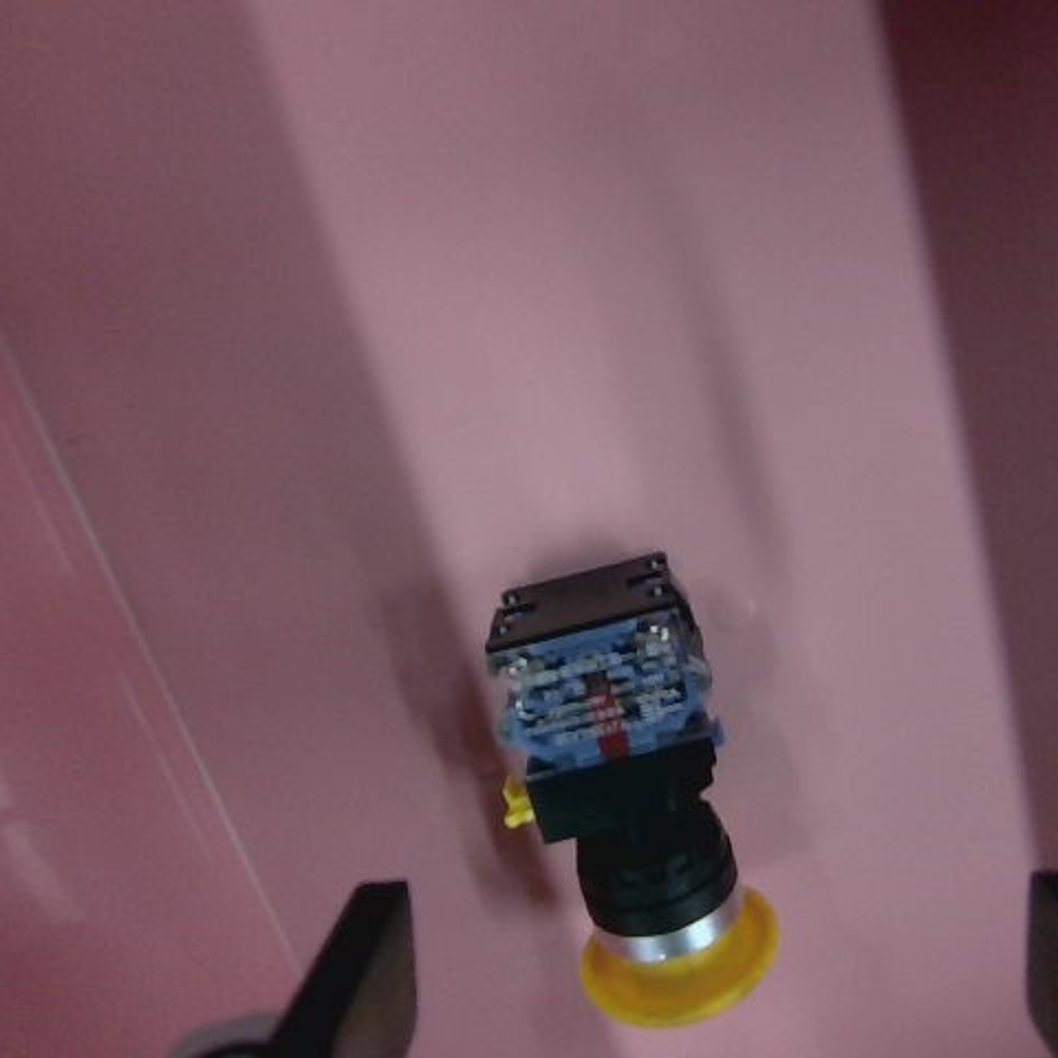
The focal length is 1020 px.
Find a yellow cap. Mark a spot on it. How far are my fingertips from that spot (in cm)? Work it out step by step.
Where the fingertips would meet: at (712, 901), depth: about 16.0 cm
Yellow cap: at (684, 990), depth: about 18.3 cm
Forward = object depth - fingertip depth = 18.3 - 16.0 = 2.3 cm
Right of the fingertips: about -0.3 cm
Down from the fingertips: about 2.4 cm
Distance = sqrt(forward^2 + right^2 + down^2) = sqrt(2.3^2 + (-0.3)^2 + 2.4^2) = 3.3 cm
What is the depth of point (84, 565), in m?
0.180
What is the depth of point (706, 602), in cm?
19.3
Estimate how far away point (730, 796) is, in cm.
20.7
